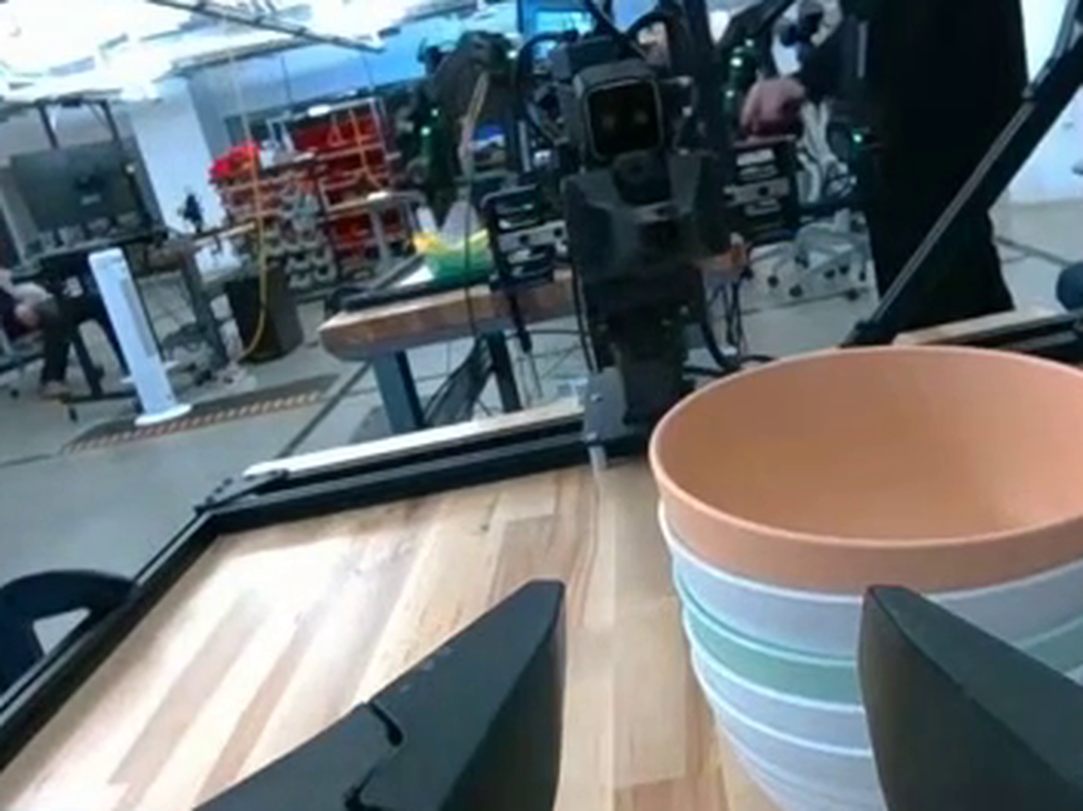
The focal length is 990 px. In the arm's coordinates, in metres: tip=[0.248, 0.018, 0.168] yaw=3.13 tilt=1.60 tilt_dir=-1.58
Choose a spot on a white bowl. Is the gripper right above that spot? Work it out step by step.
White bowl: at (793, 619)
Where the gripper would land: below the image
Offset right in the image ≈ 0.014 m
Offset up in the image ≈ 0.140 m
Image right, in the arm's axes = (cos(yaw), sin(yaw)) = (cos(3.13), sin(3.13)) = (-1.000, 0.012)
Image up, in the arm's axes = (-sin(yaw), cos(yaw)) = (-0.012, -1.000)
Move = offset right * image right + offset up * image up = 0.014 * (-1.000, 0.012) + 0.140 * (-0.012, -1.000) = (-0.016, -0.140) m
Target = tip + move = (0.248, 0.018) + (-0.016, -0.140) = (0.232, -0.122) m
Length of the move = sqrt((-0.016)^2 + (-0.140)^2) = 0.141 m
Lined up (within 0.02 m)? 0.141 >= 0.02, so no
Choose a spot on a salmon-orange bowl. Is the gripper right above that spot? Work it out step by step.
Salmon-orange bowl: at (934, 469)
Where the gripper would land: below the image
Offset right in the image ≈ 0.080 m
Offset up in the image ≈ 0.246 m
Image right, in the arm's axes = (cos(yaw), sin(yaw)) = (cos(3.13), sin(3.13)) = (-1.000, 0.012)
Image up, in the arm's axes = (-sin(yaw), cos(yaw)) = (-0.012, -1.000)
Move = offset right * image right + offset up * image up = 0.080 * (-1.000, 0.012) + 0.246 * (-0.012, -1.000) = (-0.083, -0.245) m
Target = tip + move = (0.248, 0.018) + (-0.083, -0.245) = (0.165, -0.227) m
Length of the move = sqrt((-0.083)^2 + (-0.245)^2) = 0.259 m
Lined up (within 0.02 m)? 0.259 >= 0.02, so no
